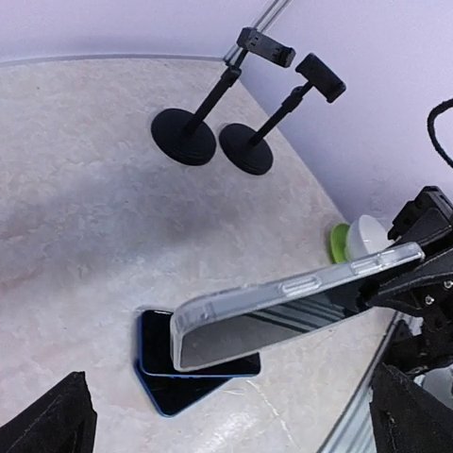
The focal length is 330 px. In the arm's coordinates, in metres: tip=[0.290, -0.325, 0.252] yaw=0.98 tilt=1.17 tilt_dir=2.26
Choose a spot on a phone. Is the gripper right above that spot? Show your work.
Phone: pixel (154, 358)
Going straight down, the gripper lands at: (88, 412)
Offset right in the image ≈ 0.057 m
Offset up in the image ≈ 0.064 m
Image right, in the arm's axes = (cos(yaw), sin(yaw)) = (cos(0.98), sin(0.98)) = (0.557, 0.830)
Image up, in the arm's axes = (-sin(yaw), cos(yaw)) = (-0.830, 0.557)
Move = offset right × image right + offset up × image up = 0.057 × (0.557, 0.830) + 0.064 × (-0.830, 0.557) = (-0.021, 0.083) m
Goal = tip + move = (0.290, -0.325) + (-0.021, 0.083) = (0.269, -0.242) m
Length of the move = √((-0.021)² + 0.083²) = 0.086 m
Lined up (within 0.02 m)? 0.086 ≥ 0.02, so no
